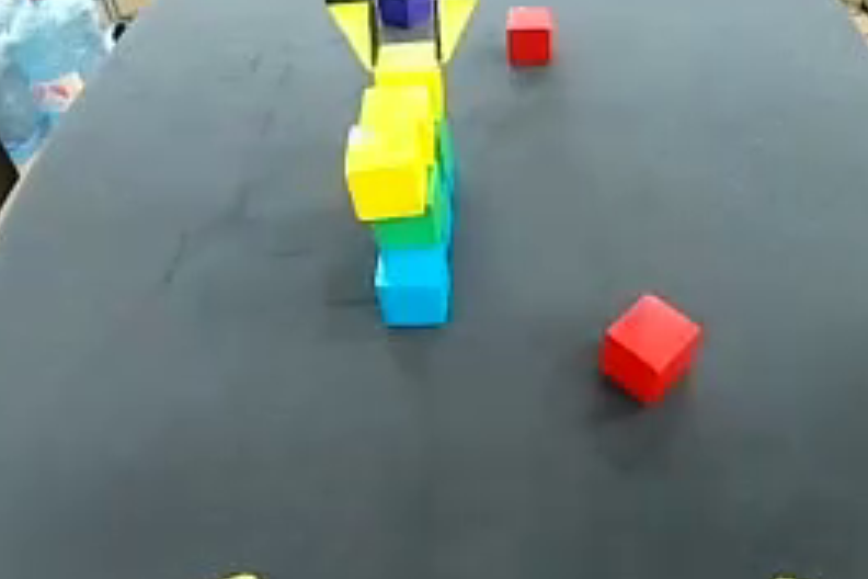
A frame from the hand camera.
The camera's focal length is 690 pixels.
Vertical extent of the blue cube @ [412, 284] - 3 cm.
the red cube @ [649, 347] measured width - 4 cm.
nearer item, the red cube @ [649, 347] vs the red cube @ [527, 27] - The red cube @ [649, 347].
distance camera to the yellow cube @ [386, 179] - 28 cm.
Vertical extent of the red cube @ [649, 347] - 3 cm.
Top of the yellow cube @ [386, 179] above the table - 9 cm.
